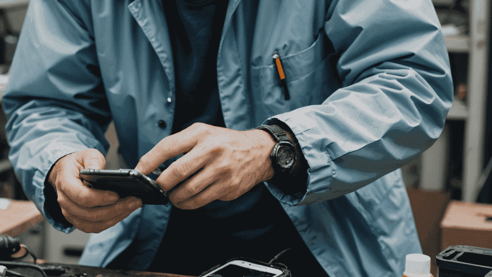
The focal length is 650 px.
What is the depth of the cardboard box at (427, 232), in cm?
286.9
